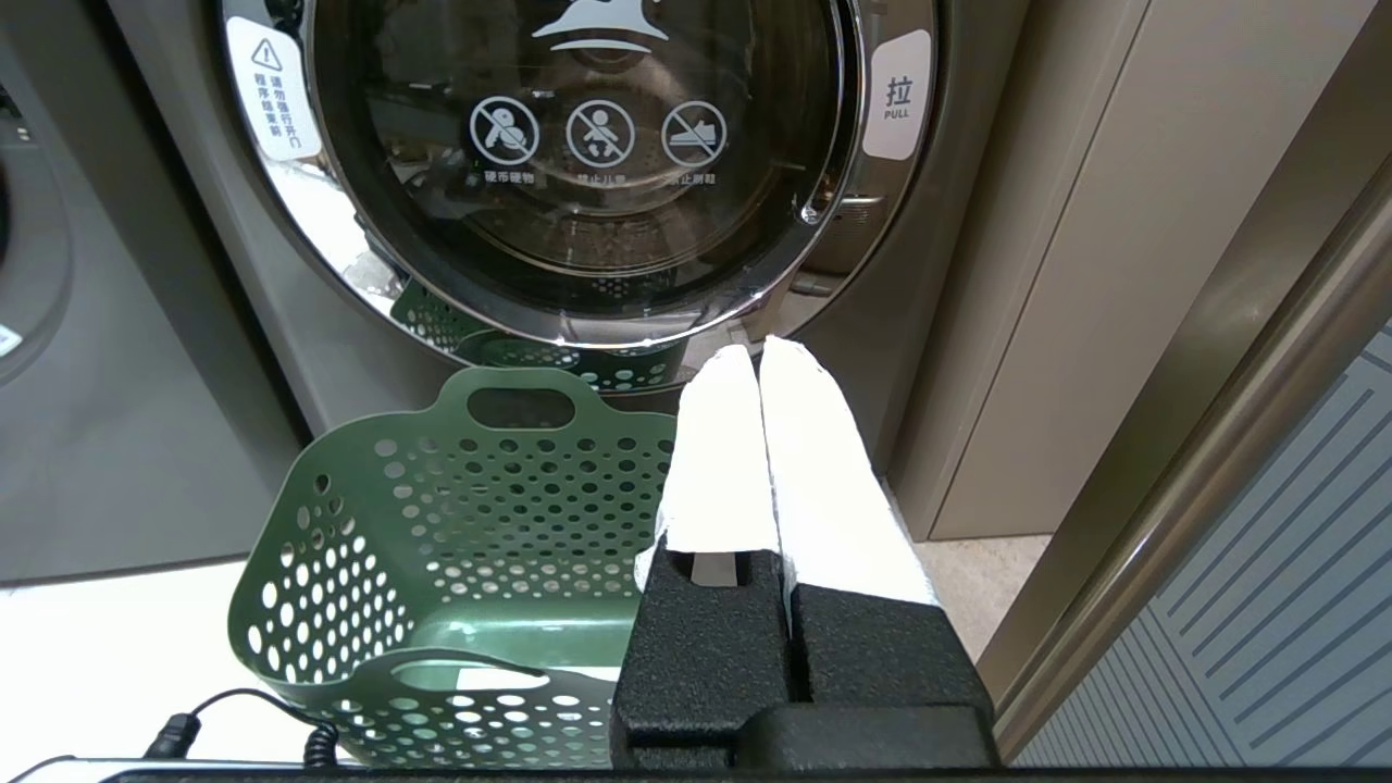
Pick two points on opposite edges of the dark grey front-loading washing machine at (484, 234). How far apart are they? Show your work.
Actual span ~ 65.8 cm
Edges: (223, 234), (956, 234)
Span in pixels = 956 - 223 = 733 px
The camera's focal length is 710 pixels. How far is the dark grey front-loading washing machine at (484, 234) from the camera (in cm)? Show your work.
Distance = focal length * actual span / span in pixels = 710 * 65.8 / 733 = 63.7 cm
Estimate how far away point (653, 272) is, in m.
0.64
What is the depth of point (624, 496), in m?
0.74
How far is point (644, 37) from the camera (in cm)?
51.4
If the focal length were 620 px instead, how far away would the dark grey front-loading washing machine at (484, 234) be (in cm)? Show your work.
Distance = focal length * actual span / span in pixels = 620 * 65.8 / 733 = 55.7 cm
